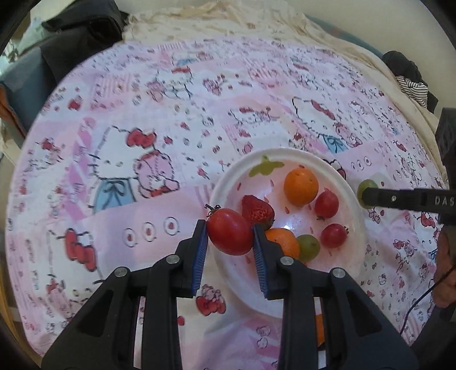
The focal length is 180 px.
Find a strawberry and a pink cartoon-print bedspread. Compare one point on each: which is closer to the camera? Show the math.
Strawberry: at (257, 211), depth ≈ 16.7 cm
Pink cartoon-print bedspread: at (142, 142), depth ≈ 19.9 cm
Depths: 16.7 < 19.9
Answer: strawberry
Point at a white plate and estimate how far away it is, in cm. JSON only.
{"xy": [228, 267], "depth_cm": 13.9}
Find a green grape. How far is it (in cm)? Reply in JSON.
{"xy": [308, 247], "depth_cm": 15.4}
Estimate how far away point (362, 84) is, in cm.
46.3
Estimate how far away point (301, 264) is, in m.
0.072
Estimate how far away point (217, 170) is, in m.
0.195
